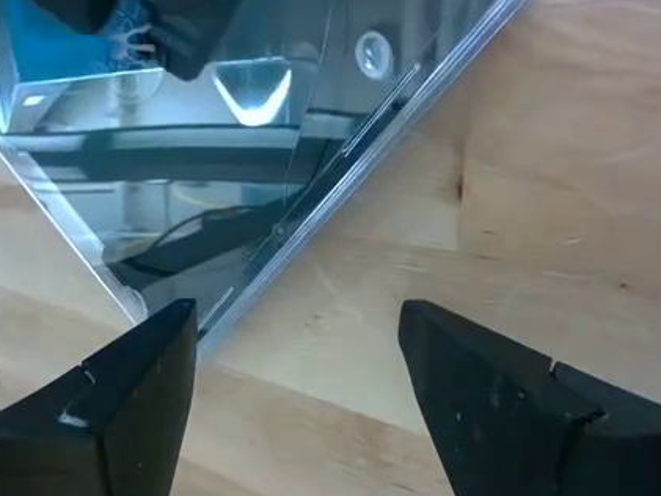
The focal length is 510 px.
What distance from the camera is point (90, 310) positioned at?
16.8cm

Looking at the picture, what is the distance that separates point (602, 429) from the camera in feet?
0.20

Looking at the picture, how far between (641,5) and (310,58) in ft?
0.17

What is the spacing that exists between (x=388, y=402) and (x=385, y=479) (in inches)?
0.87

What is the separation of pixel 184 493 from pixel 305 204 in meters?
0.12

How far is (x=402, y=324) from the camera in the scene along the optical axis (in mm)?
109

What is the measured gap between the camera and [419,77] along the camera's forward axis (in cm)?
9.3

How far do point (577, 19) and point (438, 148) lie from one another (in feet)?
0.09

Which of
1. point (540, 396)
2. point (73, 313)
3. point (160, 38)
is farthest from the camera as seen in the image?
point (73, 313)

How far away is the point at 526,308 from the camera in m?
0.10

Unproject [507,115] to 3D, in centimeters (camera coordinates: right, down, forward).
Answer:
(3.0, -2.2, 9.0)

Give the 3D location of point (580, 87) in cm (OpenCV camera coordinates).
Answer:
(3.9, -2.5, 8.5)

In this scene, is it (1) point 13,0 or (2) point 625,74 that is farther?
(1) point 13,0

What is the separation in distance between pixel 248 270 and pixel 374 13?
0.07m

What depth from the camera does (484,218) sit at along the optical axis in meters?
0.10

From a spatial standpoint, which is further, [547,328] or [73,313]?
[73,313]

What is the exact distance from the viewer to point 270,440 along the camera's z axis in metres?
0.14

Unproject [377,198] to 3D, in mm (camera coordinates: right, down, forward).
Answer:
(9, -10, 105)

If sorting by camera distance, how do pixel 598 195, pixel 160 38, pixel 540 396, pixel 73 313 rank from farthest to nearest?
1. pixel 73 313
2. pixel 160 38
3. pixel 598 195
4. pixel 540 396

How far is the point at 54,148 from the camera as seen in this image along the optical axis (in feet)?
0.48

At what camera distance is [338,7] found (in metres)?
0.10

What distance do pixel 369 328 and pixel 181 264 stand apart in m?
0.05

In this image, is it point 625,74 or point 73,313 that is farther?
point 73,313
